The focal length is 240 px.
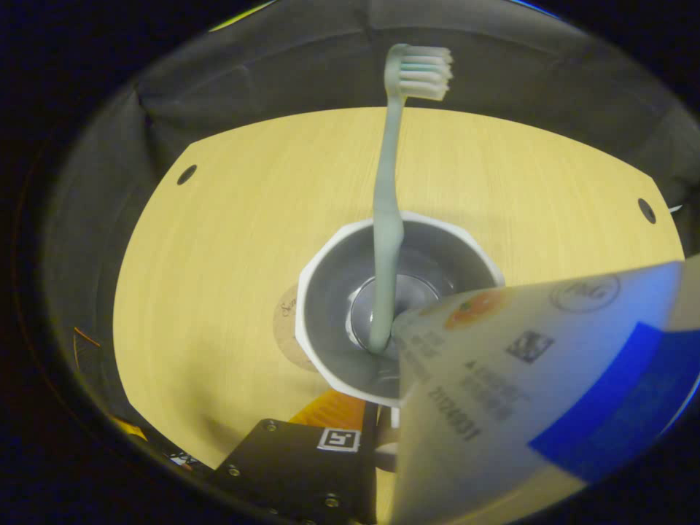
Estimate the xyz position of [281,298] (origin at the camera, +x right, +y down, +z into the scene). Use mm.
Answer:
(-62, 36, 202)

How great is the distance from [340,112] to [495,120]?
0.233 m

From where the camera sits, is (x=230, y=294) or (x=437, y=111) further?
(x=437, y=111)

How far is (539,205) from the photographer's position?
0.174 m

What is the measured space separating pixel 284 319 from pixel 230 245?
4.74 inches

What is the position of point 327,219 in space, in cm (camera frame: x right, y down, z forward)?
(-2.3, -4.6, 22.0)

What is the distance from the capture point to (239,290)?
0.715 feet

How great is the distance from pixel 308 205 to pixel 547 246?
0.239 metres

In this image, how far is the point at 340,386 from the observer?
0.067 m

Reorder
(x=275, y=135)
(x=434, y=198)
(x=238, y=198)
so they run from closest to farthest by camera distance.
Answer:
(x=434, y=198)
(x=238, y=198)
(x=275, y=135)

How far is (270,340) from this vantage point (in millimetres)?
193

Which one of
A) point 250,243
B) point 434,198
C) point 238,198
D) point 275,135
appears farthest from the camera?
point 275,135

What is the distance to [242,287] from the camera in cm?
21.8

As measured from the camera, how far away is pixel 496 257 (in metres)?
0.172

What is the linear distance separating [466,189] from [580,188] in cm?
16.5

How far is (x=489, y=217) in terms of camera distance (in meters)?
0.185

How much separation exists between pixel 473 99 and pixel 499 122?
0.125 metres

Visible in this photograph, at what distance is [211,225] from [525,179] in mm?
381

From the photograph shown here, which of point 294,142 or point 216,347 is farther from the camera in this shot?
point 294,142

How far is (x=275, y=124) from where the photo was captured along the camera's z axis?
32.1cm

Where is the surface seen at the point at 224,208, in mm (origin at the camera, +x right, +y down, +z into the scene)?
(-166, -78, 266)

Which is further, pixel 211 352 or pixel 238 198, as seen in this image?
pixel 238 198

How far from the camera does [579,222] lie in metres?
0.155
